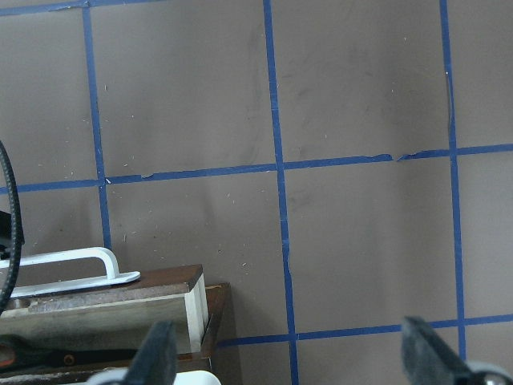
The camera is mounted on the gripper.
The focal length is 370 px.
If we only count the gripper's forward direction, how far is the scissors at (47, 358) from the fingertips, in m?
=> 0.173 metres.
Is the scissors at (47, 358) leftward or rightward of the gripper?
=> Left.
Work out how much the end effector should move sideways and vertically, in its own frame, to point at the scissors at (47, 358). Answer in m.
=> Left: 0.211 metres, down: 0.115 metres.
